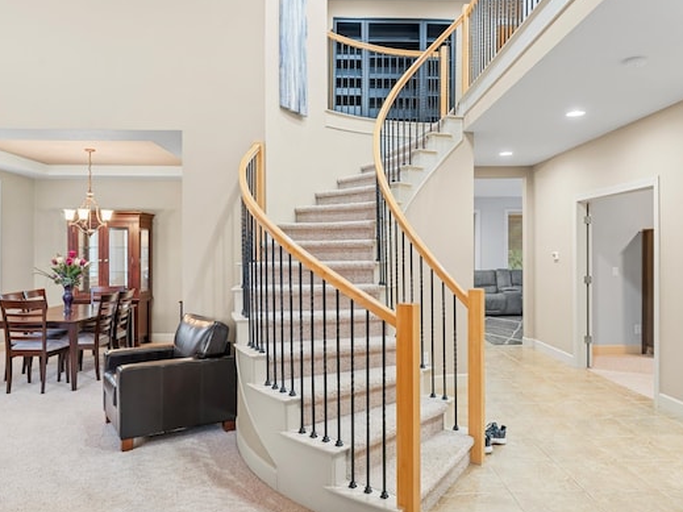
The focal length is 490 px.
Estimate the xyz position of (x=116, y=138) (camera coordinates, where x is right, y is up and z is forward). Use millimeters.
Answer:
(-2015, 1047, 4401)

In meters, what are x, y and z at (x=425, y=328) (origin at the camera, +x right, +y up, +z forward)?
(0.83, -0.72, 4.82)

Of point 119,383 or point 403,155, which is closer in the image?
point 119,383

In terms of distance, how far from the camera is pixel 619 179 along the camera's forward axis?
4.79 metres

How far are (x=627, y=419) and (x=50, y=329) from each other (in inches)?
215

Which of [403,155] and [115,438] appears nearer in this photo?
[115,438]

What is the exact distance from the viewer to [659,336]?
13.6 feet

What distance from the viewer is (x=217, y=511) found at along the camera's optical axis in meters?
2.43

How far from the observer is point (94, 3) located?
411 cm

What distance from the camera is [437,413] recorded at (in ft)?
9.64

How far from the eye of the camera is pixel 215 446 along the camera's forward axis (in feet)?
10.8

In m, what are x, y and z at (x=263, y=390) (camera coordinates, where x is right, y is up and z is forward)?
(-0.43, -0.74, 2.69)

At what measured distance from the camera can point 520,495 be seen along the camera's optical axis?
2.57m

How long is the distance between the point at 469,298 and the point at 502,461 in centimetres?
104

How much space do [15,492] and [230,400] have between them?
1.34 meters

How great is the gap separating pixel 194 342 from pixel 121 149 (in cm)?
337

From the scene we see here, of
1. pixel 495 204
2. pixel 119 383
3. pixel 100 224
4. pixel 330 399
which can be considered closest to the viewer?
pixel 330 399

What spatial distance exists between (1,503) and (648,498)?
337 centimetres

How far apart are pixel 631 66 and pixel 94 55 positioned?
4095 millimetres

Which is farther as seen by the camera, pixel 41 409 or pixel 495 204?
pixel 495 204

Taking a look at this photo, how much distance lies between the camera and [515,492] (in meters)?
2.59

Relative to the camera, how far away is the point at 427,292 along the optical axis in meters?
4.69

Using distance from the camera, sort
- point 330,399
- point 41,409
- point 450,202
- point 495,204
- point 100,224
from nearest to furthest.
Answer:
point 330,399 → point 41,409 → point 450,202 → point 100,224 → point 495,204
